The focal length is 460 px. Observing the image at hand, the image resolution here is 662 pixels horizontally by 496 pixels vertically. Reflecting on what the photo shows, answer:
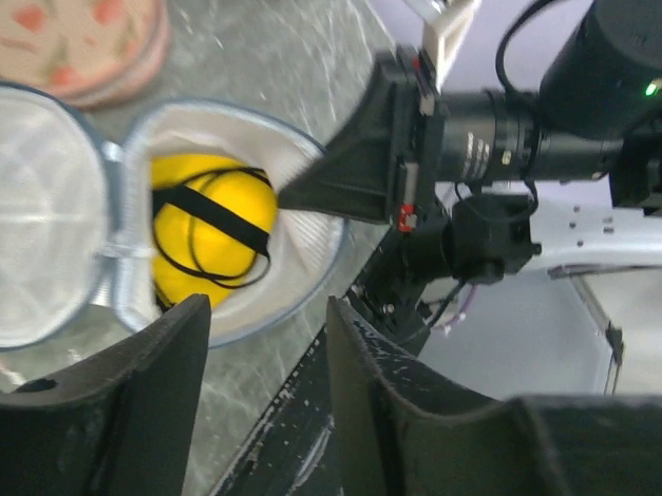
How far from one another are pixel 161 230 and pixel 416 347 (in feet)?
1.139

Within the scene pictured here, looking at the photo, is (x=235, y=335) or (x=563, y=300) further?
(x=563, y=300)

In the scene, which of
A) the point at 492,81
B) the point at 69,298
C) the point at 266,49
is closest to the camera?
the point at 69,298

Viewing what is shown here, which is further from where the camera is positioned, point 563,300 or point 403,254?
point 563,300

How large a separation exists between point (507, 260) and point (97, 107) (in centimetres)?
38.8

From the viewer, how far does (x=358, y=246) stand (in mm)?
522

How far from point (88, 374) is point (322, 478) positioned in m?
0.402

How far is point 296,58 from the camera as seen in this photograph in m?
0.519

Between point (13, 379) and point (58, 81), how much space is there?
21.8 centimetres

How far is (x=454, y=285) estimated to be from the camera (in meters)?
0.592

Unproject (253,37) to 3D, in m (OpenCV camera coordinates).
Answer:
(-0.084, -0.227, 0.485)

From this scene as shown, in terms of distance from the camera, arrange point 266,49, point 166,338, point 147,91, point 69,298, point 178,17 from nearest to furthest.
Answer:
point 166,338
point 69,298
point 147,91
point 178,17
point 266,49

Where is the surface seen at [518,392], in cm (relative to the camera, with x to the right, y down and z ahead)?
(26.8, 20.8, 68.0)

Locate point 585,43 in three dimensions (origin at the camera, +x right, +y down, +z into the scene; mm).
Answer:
(114, -92, 217)

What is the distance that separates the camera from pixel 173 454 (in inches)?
4.02

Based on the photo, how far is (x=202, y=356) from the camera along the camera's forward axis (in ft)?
0.451

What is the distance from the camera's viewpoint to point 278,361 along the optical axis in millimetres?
425

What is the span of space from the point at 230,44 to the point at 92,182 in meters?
0.283

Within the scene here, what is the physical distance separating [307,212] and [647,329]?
3.130 feet

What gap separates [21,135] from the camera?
0.235m

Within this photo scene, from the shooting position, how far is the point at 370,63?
0.604m

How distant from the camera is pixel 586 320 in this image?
85.9cm

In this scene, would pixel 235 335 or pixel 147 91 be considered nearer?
pixel 235 335
